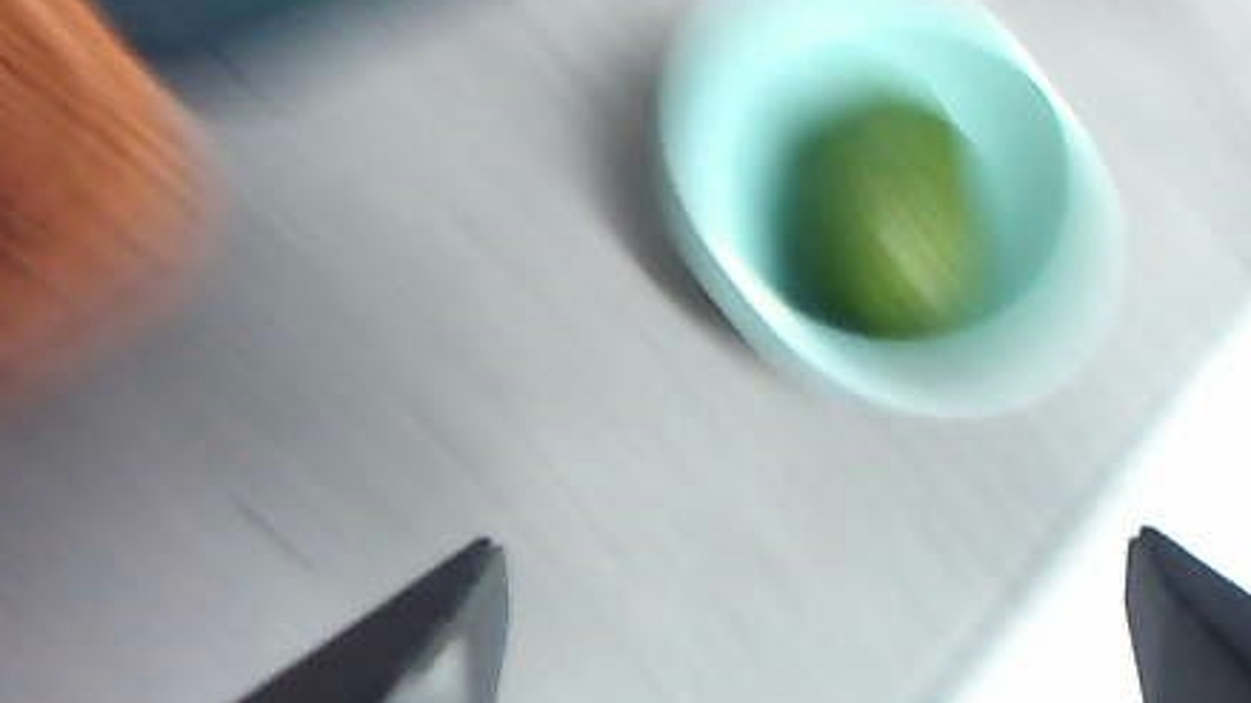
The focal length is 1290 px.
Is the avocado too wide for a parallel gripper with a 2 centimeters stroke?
yes
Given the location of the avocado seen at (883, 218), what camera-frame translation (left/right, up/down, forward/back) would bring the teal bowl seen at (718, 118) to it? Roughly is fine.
right: 5 centimeters / down: 3 centimeters / back: 2 centimeters
